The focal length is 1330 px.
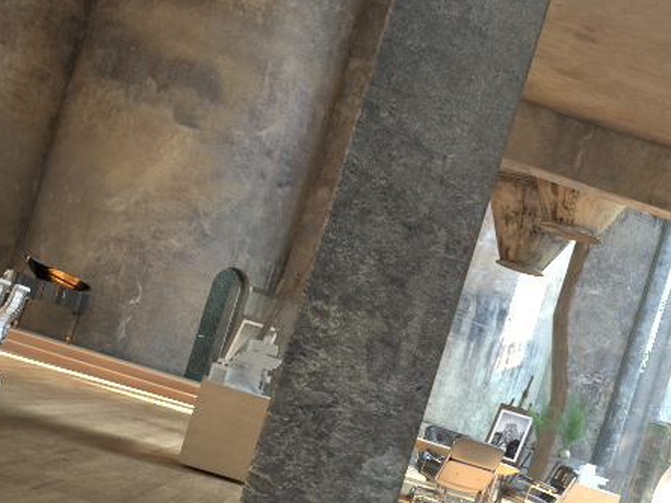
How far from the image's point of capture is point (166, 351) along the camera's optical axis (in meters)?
25.2

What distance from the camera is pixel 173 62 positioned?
25.6 m

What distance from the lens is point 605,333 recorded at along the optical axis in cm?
1805

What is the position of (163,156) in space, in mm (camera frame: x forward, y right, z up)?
(25395, -3113, 1688)

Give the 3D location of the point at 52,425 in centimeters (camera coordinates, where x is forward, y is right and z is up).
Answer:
(1098, -230, -142)

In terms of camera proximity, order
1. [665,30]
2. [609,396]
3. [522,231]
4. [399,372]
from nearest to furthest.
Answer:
[399,372]
[665,30]
[609,396]
[522,231]

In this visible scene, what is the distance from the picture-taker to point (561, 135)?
11.8m

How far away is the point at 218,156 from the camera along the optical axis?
25.5 m

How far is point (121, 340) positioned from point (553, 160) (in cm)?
1473

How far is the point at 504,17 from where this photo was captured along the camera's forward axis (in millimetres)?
4037

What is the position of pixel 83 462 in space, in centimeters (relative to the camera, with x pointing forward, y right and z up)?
(887, -166, -140)

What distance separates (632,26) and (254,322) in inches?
1720

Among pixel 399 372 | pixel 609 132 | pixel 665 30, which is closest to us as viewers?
pixel 399 372

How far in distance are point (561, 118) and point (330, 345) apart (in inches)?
324

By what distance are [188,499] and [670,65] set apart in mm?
4540

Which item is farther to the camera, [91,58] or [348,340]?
[91,58]

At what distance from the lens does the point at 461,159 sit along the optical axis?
157 inches

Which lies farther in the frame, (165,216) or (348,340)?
(165,216)

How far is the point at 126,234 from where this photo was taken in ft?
82.9

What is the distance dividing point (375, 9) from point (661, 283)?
8.11 meters

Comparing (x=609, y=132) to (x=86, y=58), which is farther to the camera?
(x=86, y=58)

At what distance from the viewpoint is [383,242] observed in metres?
3.97

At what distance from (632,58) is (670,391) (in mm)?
20026
